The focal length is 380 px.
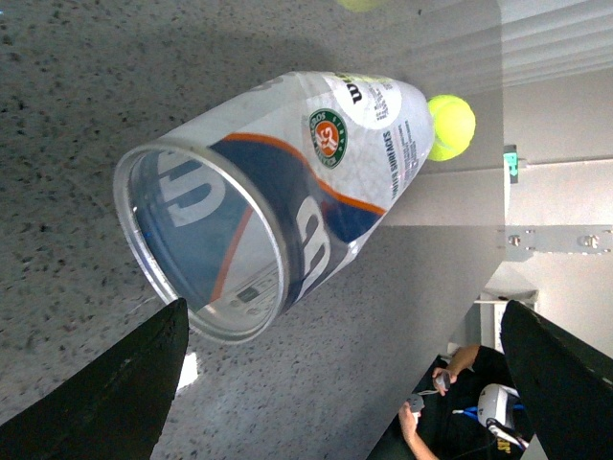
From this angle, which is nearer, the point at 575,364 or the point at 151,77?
the point at 575,364

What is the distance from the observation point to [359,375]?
32.4cm

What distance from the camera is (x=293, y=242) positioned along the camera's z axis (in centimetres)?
12.4

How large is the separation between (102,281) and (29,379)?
0.038 m

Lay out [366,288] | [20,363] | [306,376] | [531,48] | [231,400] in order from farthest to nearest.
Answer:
1. [531,48]
2. [366,288]
3. [306,376]
4. [231,400]
5. [20,363]

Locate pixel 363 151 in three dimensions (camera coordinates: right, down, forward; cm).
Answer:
(2.6, -3.8, 17.4)

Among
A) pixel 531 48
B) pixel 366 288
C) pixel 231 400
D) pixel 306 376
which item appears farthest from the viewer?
pixel 531 48

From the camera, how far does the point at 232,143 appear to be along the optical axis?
11.5 cm

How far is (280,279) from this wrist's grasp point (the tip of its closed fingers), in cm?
2.6

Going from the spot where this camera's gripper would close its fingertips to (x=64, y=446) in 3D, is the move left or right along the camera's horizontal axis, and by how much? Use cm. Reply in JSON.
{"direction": "left", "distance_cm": 4.5}

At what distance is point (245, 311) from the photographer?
14.9 cm

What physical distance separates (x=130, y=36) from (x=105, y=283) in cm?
9.7

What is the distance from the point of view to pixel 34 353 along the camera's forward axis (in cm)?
12.4

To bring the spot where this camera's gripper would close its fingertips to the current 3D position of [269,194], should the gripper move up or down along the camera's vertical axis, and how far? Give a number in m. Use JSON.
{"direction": "up", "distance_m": 0.034}

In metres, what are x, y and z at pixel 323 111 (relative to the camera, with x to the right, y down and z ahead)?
(0.007, -0.049, 0.150)

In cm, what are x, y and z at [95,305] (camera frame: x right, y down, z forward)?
(-7.8, 2.6, 14.0)

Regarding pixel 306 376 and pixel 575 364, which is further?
pixel 306 376

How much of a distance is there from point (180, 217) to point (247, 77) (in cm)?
9.8

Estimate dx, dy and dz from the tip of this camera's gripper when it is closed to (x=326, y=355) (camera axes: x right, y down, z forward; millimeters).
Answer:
(6, 66, 177)

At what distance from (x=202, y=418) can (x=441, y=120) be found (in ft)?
1.094

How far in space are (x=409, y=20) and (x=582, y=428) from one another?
1.492ft

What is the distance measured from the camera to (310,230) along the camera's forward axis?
0.136 metres

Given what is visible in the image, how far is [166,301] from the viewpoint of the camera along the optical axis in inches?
6.14

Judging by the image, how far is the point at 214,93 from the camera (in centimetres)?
18.6

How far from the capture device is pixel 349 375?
0.307 meters

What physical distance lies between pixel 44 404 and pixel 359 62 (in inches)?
12.78
